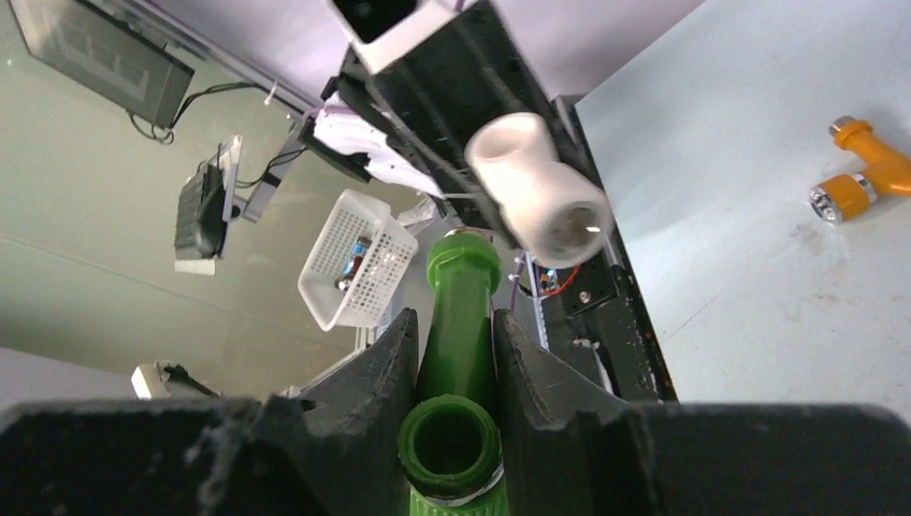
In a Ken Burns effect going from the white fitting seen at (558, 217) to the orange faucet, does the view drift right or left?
Right
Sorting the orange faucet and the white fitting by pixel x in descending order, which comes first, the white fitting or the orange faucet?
The orange faucet
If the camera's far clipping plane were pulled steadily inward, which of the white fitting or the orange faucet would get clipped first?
The orange faucet
